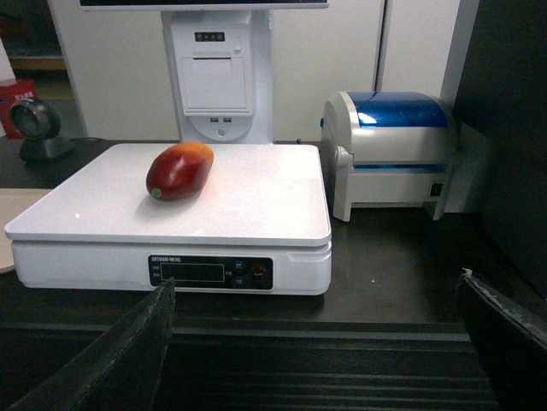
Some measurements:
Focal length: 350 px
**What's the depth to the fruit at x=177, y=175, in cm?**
38.1 centimetres

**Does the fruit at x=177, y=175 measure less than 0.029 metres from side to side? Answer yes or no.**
no

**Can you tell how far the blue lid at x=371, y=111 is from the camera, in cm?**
48.9 centimetres

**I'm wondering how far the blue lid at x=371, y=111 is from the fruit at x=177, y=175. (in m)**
0.285 metres

